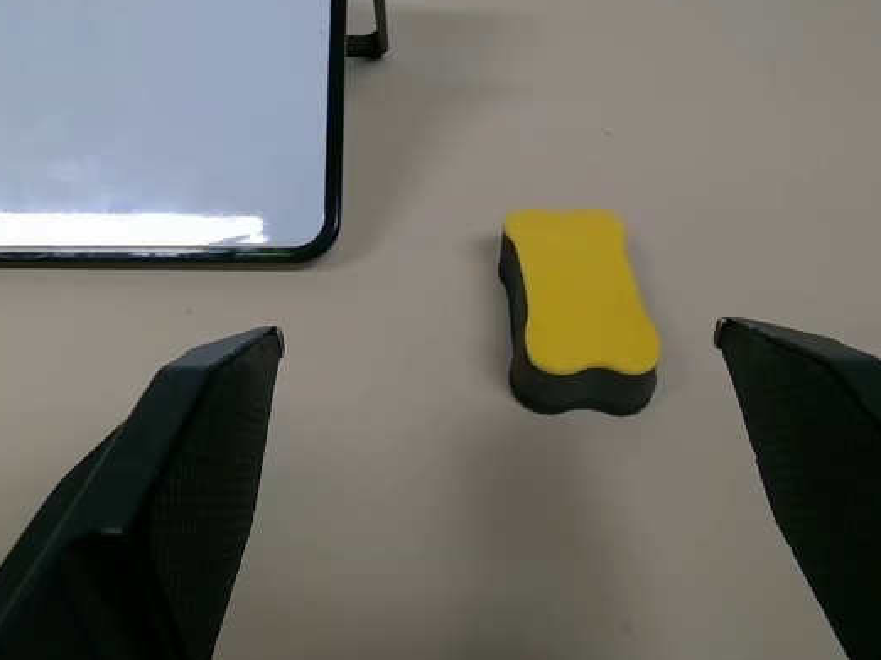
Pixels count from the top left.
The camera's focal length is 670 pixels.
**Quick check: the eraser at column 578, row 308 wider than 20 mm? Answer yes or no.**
yes

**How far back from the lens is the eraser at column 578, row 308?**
18.8 cm

